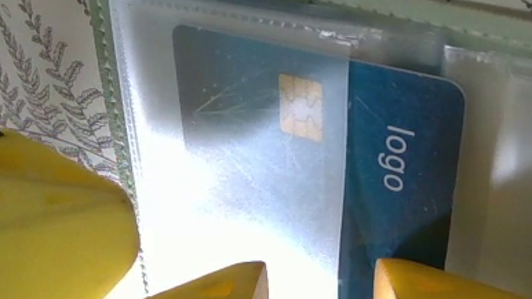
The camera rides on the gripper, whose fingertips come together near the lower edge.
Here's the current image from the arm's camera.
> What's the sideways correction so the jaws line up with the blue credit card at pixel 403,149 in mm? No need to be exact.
right: 12
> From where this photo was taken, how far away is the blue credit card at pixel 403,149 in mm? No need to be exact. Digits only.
82
